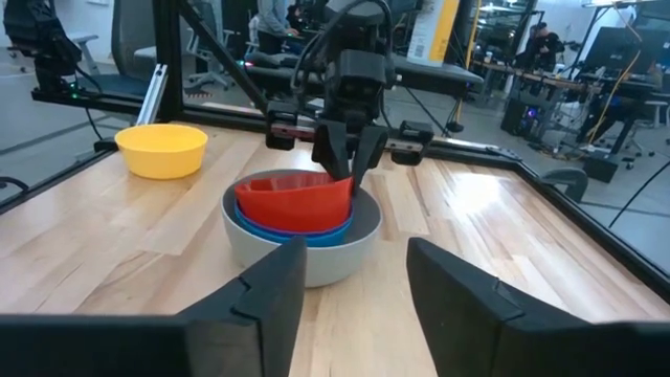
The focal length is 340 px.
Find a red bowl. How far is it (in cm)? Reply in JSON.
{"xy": [296, 202], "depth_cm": 28.0}
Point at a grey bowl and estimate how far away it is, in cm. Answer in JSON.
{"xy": [333, 262], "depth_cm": 28.6}
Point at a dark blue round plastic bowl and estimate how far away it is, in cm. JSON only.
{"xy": [329, 239], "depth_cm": 28.9}
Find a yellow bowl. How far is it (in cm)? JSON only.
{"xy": [144, 140], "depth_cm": 50.3}
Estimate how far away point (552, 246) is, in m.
0.451
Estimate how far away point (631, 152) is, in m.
3.953
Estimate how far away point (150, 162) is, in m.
0.440
